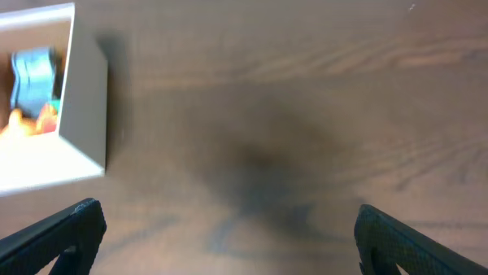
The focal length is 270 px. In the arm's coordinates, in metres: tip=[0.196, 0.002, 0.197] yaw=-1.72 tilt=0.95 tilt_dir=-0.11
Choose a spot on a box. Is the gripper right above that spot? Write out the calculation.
Box: pixel (58, 157)
Where the gripper would land: (236, 259)
Gap right in the image ≈ -0.178 m
Gap up in the image ≈ 0.089 m
Image right, in the arm's axes = (cos(yaw), sin(yaw)) = (cos(-1.72), sin(-1.72)) = (-0.149, -0.989)
Image up, in the arm's axes = (-sin(yaw), cos(yaw)) = (0.989, -0.149)
Move = gap right × image right + gap up × image up = -0.178 × (-0.149, -0.989) + 0.089 × (0.989, -0.149) = (0.115, 0.163) m
Target = tip + move = (0.196, 0.002) + (0.115, 0.163) = (0.311, 0.165) m
Length of the move = √(0.115² + 0.163²) = 0.199 m
Lined up (within 0.02 m)? 0.199 ≥ 0.02, so no
